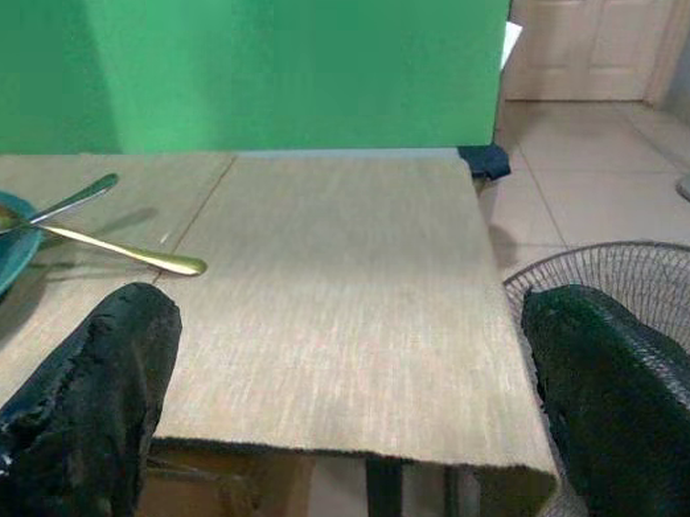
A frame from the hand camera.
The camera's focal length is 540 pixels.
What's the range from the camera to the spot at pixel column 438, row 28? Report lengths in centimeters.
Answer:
46.1 cm.
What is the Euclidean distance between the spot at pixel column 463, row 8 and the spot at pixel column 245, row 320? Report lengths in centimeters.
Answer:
32.1 cm.
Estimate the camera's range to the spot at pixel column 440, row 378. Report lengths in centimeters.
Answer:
27.1 cm.
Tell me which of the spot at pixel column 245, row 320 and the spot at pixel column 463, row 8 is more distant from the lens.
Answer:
The spot at pixel column 463, row 8.
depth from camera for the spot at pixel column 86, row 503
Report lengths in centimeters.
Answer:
6.3 cm.
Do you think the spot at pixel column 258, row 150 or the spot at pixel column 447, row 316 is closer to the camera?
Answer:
The spot at pixel column 447, row 316.
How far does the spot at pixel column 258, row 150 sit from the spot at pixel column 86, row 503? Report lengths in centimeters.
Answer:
49.6 cm.
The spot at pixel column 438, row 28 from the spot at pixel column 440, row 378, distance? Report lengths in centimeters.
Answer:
32.1 cm.
